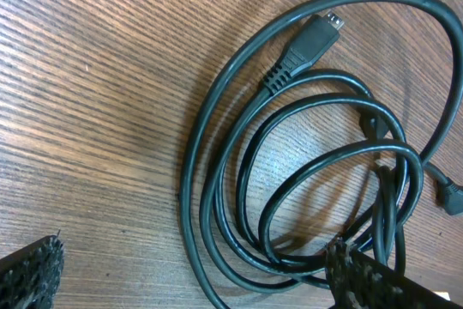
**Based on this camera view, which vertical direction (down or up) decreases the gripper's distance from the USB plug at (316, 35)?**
up

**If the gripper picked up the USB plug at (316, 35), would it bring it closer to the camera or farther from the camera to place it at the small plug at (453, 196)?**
farther

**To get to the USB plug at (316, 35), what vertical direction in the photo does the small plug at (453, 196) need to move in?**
up

